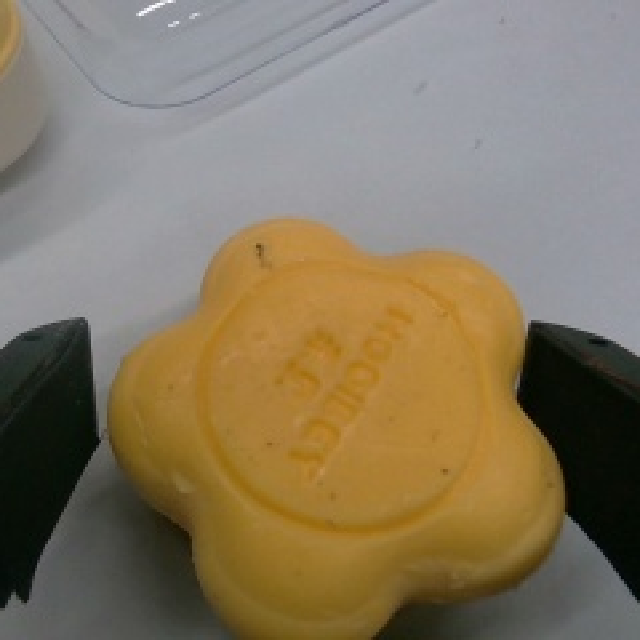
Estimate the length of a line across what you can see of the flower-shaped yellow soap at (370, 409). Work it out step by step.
Actual size ~ 5.4 cm
Edges: (143, 492), (522, 355)
Size in pixels = sqrt((522 - 143)**2 + (492 - 355)**2) = 403 px
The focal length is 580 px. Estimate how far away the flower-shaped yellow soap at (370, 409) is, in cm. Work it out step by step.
Distance from the camera = focal length * actual size / size in pixels = 580 * 5.4 / 403 = 7.8 cm
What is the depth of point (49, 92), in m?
0.15
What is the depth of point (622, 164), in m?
0.14
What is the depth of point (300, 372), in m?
0.08
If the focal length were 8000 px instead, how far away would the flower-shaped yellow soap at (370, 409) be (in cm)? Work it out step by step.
Distance from the camera = focal length * actual size / size in pixels = 8000 * 5.4 / 403 = 107.2 cm
